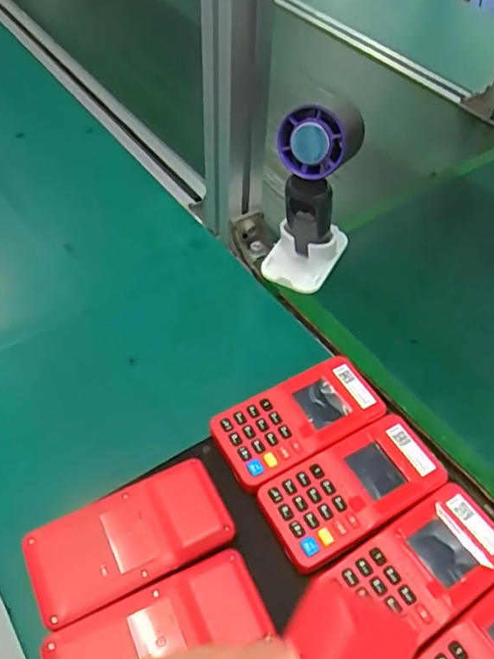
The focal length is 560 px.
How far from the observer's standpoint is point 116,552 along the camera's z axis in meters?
0.343

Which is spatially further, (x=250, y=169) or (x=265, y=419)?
(x=250, y=169)

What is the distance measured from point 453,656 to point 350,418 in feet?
0.518

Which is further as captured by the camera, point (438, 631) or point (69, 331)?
point (69, 331)

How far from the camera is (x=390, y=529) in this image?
1.182 ft

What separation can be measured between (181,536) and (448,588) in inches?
6.51

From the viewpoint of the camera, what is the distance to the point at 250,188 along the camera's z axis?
1.802ft

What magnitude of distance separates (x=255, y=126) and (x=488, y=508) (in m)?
0.382

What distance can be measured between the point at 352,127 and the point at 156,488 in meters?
0.318

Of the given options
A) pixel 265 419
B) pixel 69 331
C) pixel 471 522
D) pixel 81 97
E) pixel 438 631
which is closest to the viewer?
pixel 438 631

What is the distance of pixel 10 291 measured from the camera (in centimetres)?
109.2

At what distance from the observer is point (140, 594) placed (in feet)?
1.088

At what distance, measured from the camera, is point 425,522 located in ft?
1.184

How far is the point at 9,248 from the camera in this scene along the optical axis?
3.393ft

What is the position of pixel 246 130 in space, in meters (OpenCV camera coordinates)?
(0.000, -0.187, 0.526)

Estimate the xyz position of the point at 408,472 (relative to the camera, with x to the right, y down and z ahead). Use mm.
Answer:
(111, 98, 384)

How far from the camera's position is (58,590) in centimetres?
32.9

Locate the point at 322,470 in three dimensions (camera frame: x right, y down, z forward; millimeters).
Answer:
(52, 97, 385)

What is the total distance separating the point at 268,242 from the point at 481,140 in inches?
17.64

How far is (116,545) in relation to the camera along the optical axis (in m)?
0.346

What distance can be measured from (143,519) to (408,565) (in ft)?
0.550

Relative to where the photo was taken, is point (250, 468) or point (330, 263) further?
point (330, 263)

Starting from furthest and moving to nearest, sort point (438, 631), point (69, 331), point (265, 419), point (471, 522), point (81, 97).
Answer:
point (81, 97)
point (69, 331)
point (265, 419)
point (471, 522)
point (438, 631)
